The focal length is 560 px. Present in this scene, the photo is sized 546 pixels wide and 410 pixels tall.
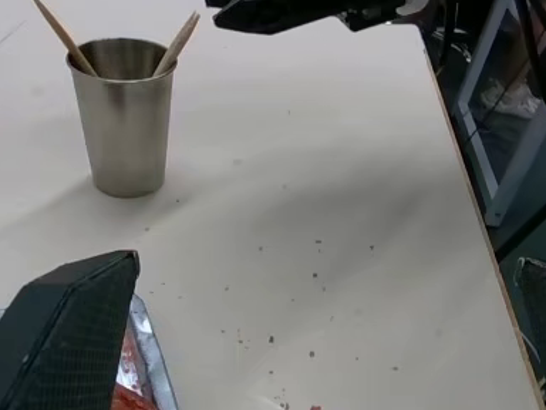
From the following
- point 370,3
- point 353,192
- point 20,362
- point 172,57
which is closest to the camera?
point 20,362

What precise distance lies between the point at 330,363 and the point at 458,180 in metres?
0.219

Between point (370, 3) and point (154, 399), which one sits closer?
point (154, 399)

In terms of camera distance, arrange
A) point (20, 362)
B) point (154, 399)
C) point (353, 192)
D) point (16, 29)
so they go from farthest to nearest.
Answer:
1. point (16, 29)
2. point (353, 192)
3. point (154, 399)
4. point (20, 362)

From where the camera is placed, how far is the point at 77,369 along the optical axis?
0.238 ft

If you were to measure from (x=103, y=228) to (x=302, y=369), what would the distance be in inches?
5.96

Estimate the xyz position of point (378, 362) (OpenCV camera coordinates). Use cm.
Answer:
(5.4, 8.1, 28.2)

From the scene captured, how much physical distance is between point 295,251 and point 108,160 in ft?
0.422

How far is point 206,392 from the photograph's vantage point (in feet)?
0.826

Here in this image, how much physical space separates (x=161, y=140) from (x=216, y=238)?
7.3cm

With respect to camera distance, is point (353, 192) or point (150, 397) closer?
point (150, 397)

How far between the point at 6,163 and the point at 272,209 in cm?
18.1

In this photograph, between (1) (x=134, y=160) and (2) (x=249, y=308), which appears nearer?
(2) (x=249, y=308)

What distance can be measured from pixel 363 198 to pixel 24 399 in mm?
351

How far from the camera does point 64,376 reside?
69 mm

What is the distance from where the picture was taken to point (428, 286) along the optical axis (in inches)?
13.07

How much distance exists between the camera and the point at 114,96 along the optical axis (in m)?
0.328

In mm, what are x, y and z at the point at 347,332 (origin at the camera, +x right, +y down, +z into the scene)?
(40, 68, 296)

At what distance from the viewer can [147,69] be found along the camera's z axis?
36.7cm

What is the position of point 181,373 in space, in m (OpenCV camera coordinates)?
(-0.043, 0.078, 0.258)

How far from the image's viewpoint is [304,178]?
41.0 cm

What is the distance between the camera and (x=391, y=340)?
11.62 inches

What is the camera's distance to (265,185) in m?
0.398
